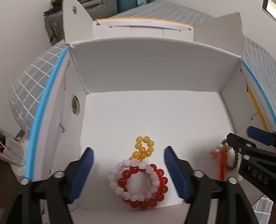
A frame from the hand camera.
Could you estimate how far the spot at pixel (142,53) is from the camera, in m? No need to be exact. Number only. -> 0.19
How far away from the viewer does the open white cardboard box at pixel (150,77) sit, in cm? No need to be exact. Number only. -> 24
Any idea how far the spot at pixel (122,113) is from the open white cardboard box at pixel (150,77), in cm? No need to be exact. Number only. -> 9
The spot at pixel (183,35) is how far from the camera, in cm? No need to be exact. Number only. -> 37
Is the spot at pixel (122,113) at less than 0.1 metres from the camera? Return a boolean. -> false
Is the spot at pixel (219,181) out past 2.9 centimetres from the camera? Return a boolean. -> true
